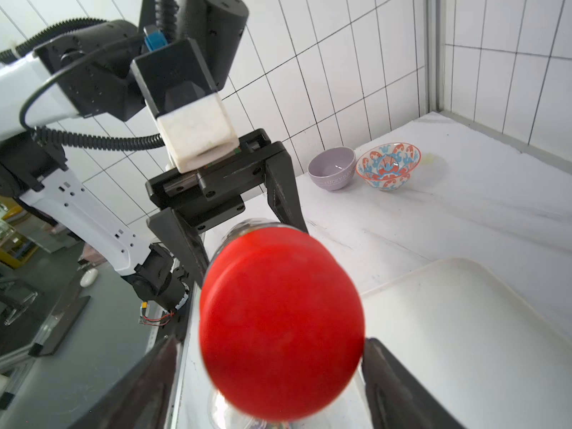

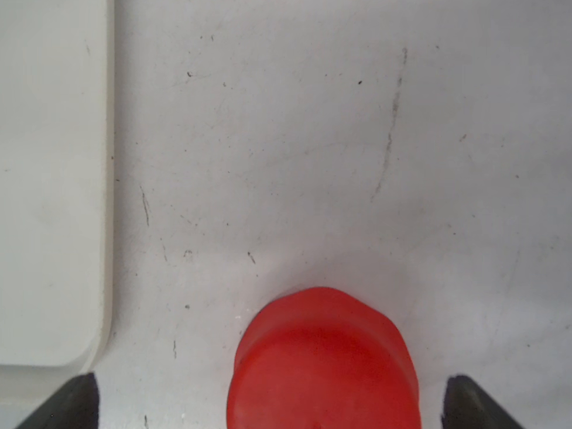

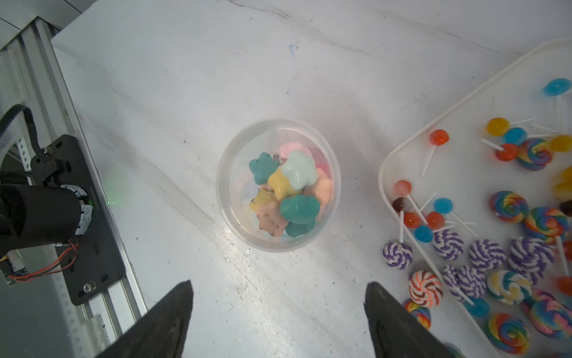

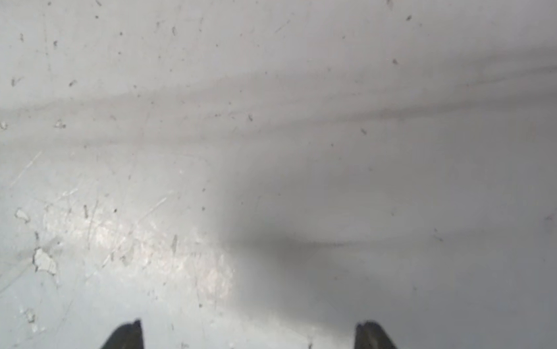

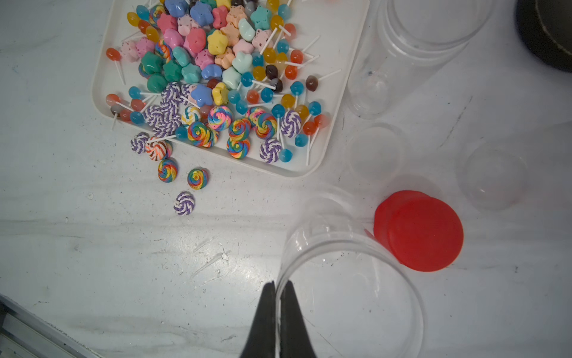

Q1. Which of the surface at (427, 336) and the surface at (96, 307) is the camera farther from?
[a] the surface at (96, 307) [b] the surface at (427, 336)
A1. [a] the surface at (96, 307)

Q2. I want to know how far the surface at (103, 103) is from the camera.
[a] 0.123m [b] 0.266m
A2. [b] 0.266m

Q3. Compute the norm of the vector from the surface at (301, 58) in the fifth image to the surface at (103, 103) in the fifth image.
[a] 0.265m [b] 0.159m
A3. [a] 0.265m

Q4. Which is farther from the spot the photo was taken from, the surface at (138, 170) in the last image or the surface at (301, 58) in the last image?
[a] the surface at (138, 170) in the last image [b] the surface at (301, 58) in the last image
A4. [a] the surface at (138, 170) in the last image

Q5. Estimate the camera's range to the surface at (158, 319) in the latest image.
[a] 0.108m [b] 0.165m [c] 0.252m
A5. [c] 0.252m

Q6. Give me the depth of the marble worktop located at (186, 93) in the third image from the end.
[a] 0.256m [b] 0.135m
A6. [a] 0.256m

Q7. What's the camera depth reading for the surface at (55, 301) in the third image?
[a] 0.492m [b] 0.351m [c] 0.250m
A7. [c] 0.250m

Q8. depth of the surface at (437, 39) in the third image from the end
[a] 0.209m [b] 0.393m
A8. [a] 0.209m

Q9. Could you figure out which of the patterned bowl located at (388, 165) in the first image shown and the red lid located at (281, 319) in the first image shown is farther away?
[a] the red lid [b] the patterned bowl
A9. [b] the patterned bowl

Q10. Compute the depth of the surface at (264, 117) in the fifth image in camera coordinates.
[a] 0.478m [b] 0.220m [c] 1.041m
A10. [b] 0.220m

